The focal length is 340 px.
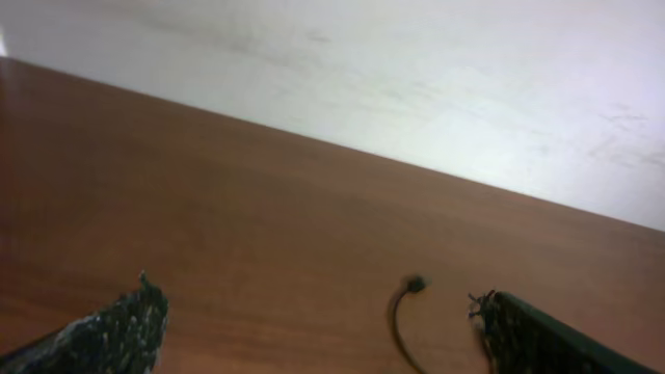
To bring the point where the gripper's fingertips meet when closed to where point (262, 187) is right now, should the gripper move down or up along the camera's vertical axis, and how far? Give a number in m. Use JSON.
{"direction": "up", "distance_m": 0.034}

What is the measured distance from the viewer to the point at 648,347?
398 millimetres

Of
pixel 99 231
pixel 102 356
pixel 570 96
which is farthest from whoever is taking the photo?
pixel 570 96

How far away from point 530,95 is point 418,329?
455 millimetres

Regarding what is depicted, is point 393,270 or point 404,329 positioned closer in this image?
point 404,329

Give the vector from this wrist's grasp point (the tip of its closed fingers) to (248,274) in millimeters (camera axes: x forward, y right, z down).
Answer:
(238, -83, 53)

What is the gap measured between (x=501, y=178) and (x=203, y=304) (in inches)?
23.07

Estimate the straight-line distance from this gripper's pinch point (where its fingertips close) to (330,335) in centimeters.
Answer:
23.1

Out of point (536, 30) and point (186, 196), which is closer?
point (186, 196)

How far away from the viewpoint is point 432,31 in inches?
20.60

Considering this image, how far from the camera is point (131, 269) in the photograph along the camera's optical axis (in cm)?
30.4

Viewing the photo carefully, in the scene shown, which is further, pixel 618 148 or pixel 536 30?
pixel 618 148

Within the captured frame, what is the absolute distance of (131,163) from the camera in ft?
1.390

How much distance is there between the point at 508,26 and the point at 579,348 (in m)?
0.572

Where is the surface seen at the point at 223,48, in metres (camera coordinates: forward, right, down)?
(0.552, -0.180, -0.229)

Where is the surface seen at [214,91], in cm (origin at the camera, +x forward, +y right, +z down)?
(59.2, -20.9, -16.8)

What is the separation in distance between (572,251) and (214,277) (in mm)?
535

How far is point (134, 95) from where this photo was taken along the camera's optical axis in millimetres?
576

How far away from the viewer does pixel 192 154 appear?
0.477m

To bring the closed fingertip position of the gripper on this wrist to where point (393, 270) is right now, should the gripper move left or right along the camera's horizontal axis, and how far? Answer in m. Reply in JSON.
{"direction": "right", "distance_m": 0.070}

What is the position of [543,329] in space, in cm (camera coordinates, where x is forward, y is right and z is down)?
(7.4, 4.7, 3.2)

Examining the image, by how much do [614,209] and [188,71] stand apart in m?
0.866

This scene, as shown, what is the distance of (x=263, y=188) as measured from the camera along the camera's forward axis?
0.456m

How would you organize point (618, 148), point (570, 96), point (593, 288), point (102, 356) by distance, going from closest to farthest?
point (102, 356) < point (593, 288) < point (570, 96) < point (618, 148)

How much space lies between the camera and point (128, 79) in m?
0.587

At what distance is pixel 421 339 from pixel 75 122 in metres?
0.523

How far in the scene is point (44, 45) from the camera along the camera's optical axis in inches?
22.14
